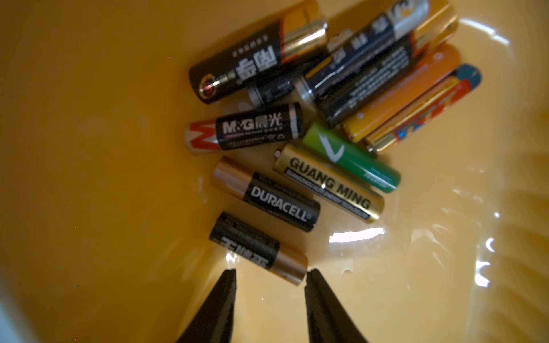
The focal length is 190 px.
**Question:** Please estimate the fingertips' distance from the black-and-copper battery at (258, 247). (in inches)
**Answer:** approx. 0.7 in

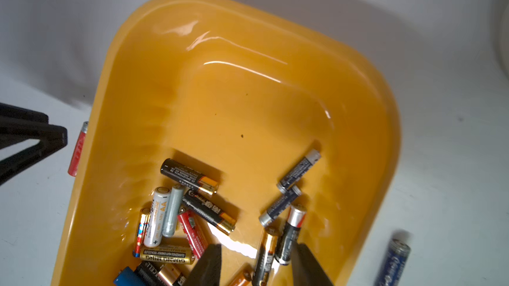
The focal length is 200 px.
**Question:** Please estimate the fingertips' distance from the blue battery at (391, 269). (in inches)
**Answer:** approx. 5.4 in

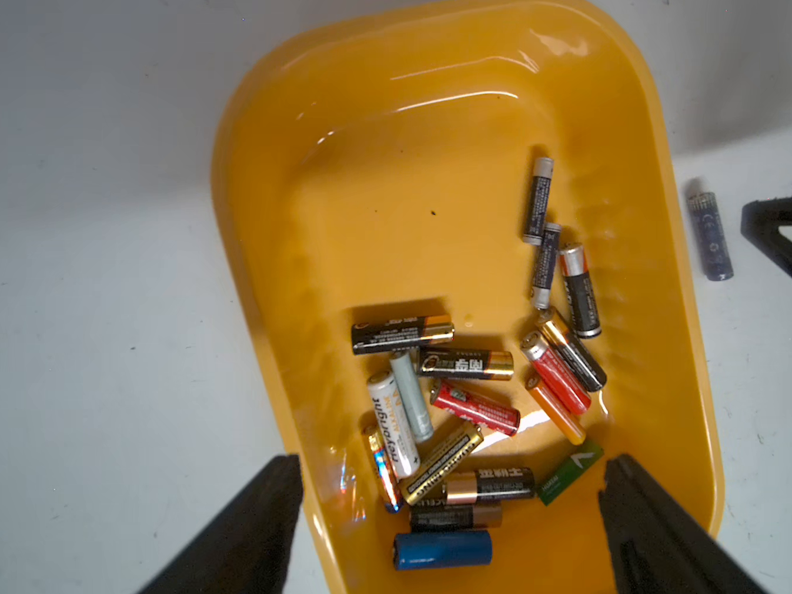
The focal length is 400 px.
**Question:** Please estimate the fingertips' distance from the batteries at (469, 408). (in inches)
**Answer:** approx. 4.2 in

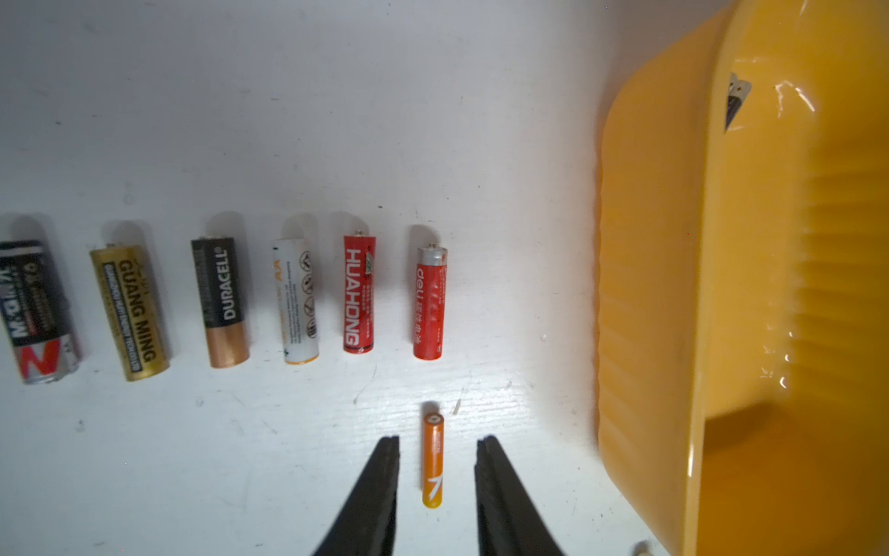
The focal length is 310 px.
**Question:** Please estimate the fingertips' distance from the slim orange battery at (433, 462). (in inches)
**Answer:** approx. 2.6 in

